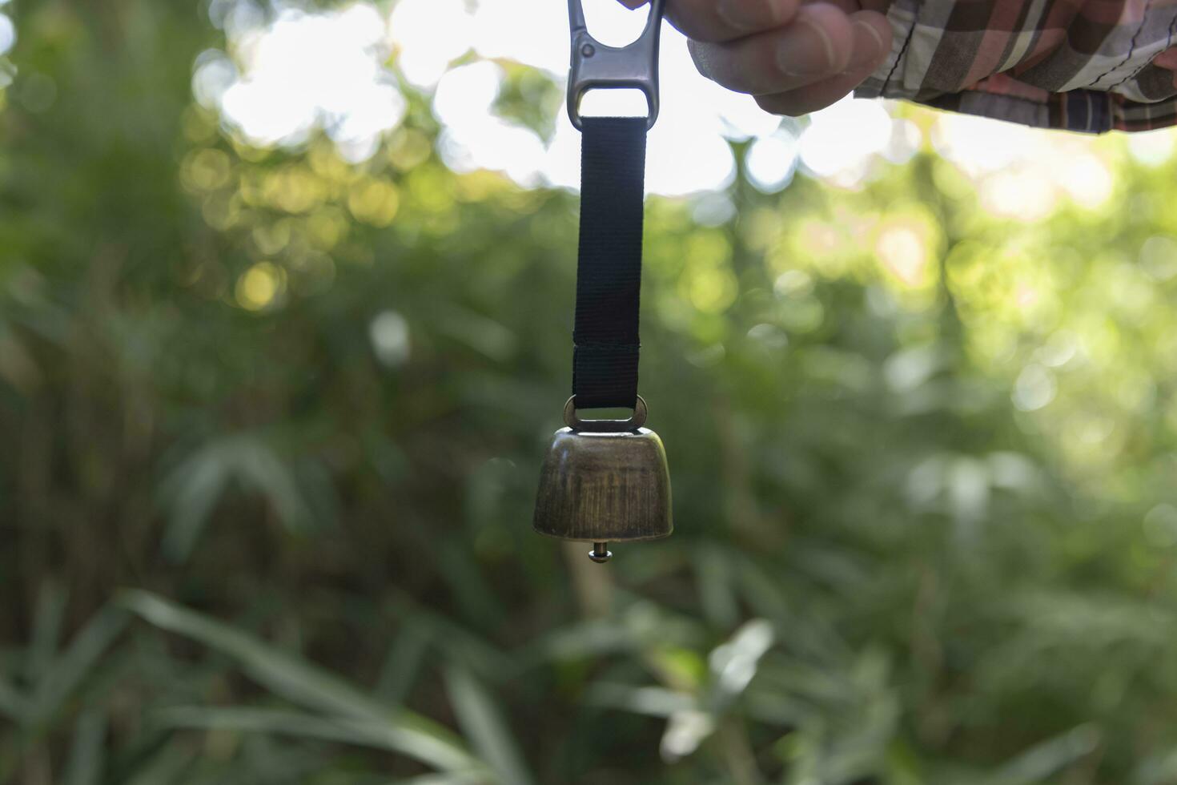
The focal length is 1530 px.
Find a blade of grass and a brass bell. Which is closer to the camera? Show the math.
Blade of grass: at (306, 682), depth ≈ 96.6 cm
Brass bell: at (604, 483), depth ≈ 49.4 cm
Compare the depths: 49.4 < 96.6
Closer: brass bell
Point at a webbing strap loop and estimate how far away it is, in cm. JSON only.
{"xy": [610, 263], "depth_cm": 47.3}
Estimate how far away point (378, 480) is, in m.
1.22
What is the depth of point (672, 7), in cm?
41.7
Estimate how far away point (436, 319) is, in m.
1.20
